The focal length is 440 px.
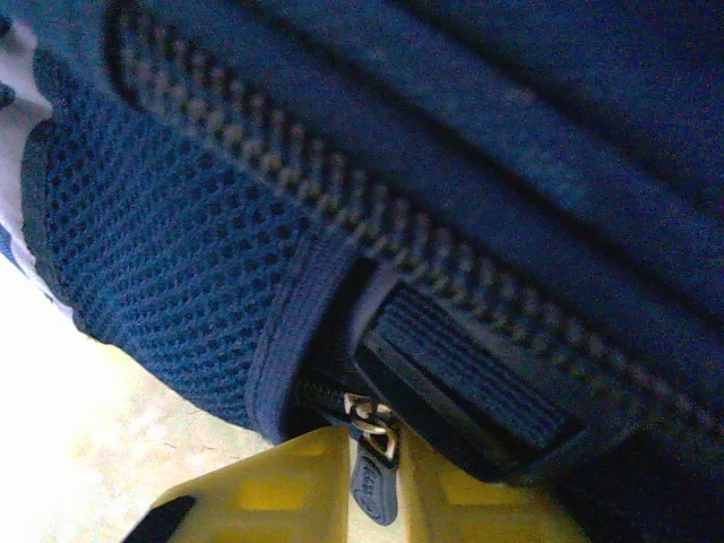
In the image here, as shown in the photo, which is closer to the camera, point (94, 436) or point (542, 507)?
point (542, 507)

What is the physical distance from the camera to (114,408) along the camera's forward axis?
175 millimetres

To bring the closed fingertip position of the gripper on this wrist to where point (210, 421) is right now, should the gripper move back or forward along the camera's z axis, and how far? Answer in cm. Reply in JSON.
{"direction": "forward", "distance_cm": 6.8}

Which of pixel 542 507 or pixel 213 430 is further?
pixel 213 430

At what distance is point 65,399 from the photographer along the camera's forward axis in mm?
184

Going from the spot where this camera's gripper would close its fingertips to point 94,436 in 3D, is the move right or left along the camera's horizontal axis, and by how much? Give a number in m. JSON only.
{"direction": "left", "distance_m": 0.110}

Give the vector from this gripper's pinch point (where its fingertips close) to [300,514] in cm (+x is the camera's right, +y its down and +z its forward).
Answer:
(-1.1, -0.3, -3.3)

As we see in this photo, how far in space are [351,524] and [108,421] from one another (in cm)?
10.8

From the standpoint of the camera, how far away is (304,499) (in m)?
0.07

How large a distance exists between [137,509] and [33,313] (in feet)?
0.36

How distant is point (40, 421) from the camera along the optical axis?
18.4 cm

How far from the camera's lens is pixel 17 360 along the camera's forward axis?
0.653 feet

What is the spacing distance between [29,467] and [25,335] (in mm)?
60

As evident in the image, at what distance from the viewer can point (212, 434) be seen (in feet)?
0.52

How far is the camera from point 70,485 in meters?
0.17

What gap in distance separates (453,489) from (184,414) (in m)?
0.13

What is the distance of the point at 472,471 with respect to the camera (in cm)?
6.8

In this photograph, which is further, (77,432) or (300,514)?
(77,432)

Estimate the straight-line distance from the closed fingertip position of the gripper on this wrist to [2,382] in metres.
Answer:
0.20

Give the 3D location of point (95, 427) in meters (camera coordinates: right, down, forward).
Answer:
(-0.108, 0.062, 0.175)

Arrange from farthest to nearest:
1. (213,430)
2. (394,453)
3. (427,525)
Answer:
(213,430)
(394,453)
(427,525)

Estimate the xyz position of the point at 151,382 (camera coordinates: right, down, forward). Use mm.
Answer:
(-85, 44, 174)

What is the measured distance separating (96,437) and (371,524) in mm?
117

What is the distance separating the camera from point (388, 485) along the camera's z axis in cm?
9.6

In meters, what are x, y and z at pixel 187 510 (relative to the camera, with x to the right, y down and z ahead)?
(-0.025, 0.033, 0.061)

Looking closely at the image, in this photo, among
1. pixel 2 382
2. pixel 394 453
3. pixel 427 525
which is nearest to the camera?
pixel 427 525

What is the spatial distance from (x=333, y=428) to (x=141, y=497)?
117 millimetres
